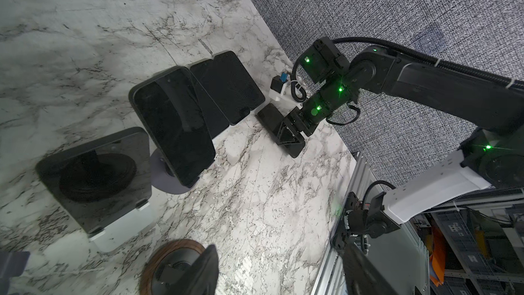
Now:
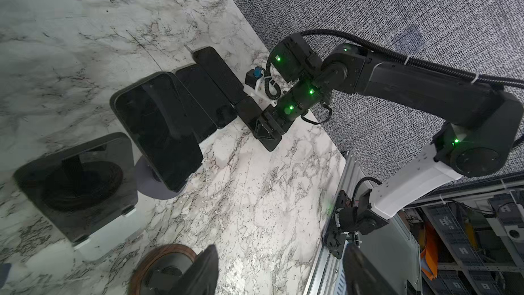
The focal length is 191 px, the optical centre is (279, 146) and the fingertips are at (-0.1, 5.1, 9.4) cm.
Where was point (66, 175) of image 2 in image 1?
[83, 166]
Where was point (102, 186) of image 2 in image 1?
[117, 179]
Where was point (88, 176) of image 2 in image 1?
[104, 168]
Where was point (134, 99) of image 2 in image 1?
[152, 94]
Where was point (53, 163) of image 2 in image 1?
[72, 156]
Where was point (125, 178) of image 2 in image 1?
[138, 171]
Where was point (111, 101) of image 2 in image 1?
[129, 95]
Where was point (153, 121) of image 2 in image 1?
[168, 115]
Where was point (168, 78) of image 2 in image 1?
[184, 74]
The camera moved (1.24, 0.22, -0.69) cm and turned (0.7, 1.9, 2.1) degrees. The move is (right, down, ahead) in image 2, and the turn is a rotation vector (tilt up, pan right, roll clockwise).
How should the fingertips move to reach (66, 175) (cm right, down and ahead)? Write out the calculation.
Match in image 1: (83, 166)
Lens distortion: small
With the camera's turn undone = (83, 166) rotated by (-0.7, -1.9, -2.1) degrees = (70, 177)
Shift in x = 70 − 66 = 4 px, too small to triangulate
Depth ≈ 15.1 cm
Right of the camera ≈ -17.0 cm
Down from the camera ≈ 2.1 cm
From the fingertips = (right, down, depth) − fingertips = (-17.0, 2.1, 15.1) − (-0.1, 5.1, 9.4) = (-16.9, -3.0, 5.7) cm
Between the fingers? no
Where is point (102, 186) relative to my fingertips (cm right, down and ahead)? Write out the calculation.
Match in image 1: (117, 179)
Lens distortion: small
With the camera's turn undone = (117, 179) rotated by (-0.7, -1.9, -2.1) degrees = (107, 189)
Shift in x = 107 − 102 = 5 px, too small to triangulate
Depth ≈ 19.2 cm
Right of the camera ≈ -17.9 cm
Down from the camera ≈ 3.8 cm
From the fingertips = (right, down, depth) − fingertips = (-17.9, 3.8, 19.2) − (-0.1, 5.1, 9.4) = (-17.8, -1.3, 9.8) cm
Between the fingers? no
